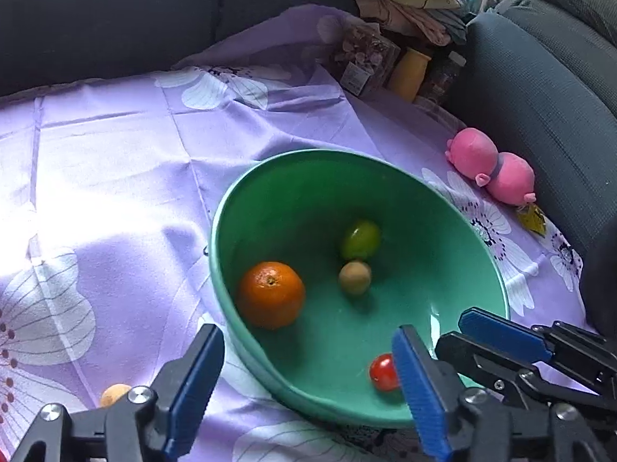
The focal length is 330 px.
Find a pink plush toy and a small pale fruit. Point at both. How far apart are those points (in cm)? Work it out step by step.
Pink plush toy: pixel (505, 174), depth ≈ 47.8 cm
Small pale fruit: pixel (354, 278), depth ≈ 25.0 cm
Difference across the image ≈ 33.0 cm
Depth difference = 47.8 − 25.0 = 22.8 cm
Total distance = √(difference across the image² + depth difference²) = √(33.0² + 22.8²) = 40.1 cm
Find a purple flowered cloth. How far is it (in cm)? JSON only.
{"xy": [51, 275], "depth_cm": 16.3}
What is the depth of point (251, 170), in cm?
20.5
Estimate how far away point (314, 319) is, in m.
0.24
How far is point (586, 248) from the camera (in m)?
0.49
